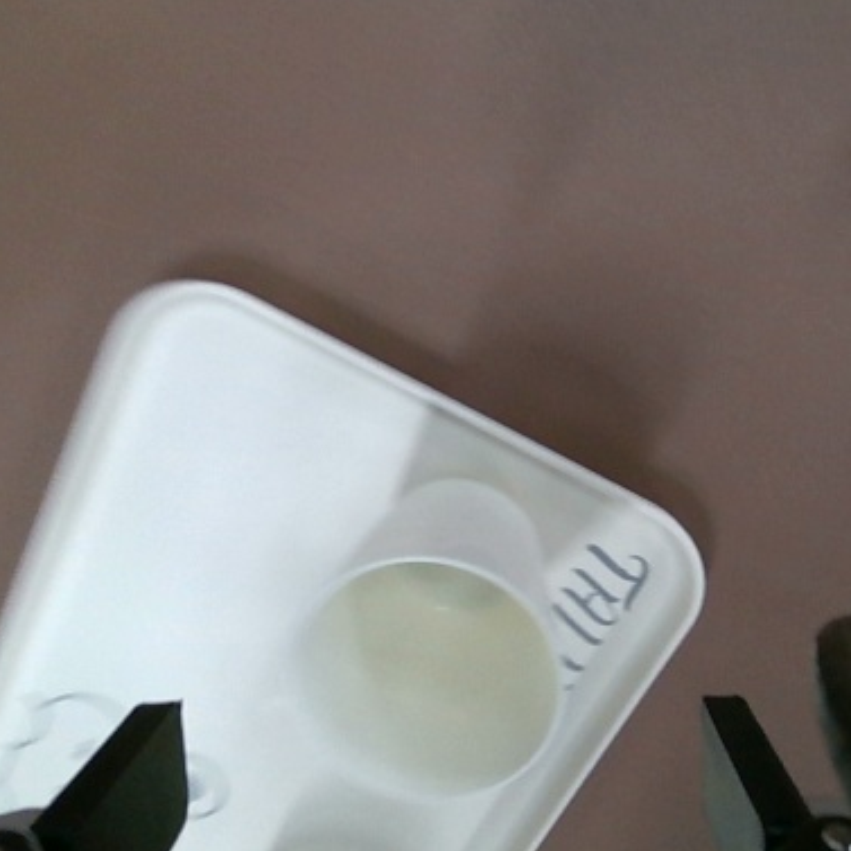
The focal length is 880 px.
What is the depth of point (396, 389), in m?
0.299
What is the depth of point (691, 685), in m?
0.328
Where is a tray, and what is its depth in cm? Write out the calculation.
Pixel: (179, 459)
Edge pixels: (22, 559), (585, 775)
Size in the image = √((585 - 22)² + (775 - 559)²) = 603 px
Actual size ≈ 22.7 cm
Depth = focal length × actual size / size in the image = 880 × 22.7 / 603 = 33.1 cm
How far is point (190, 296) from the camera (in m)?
0.292
